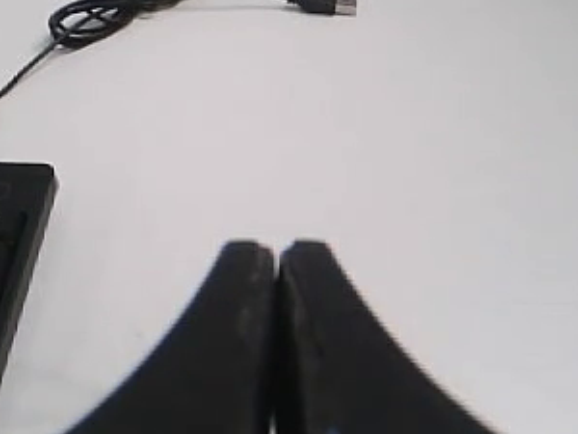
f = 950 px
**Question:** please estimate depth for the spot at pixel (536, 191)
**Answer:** 40 centimetres

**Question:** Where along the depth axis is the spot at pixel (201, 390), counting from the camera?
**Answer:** 8 centimetres

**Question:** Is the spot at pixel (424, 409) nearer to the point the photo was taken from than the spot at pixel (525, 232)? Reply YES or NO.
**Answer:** YES

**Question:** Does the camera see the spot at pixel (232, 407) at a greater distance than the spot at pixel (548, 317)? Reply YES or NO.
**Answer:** NO

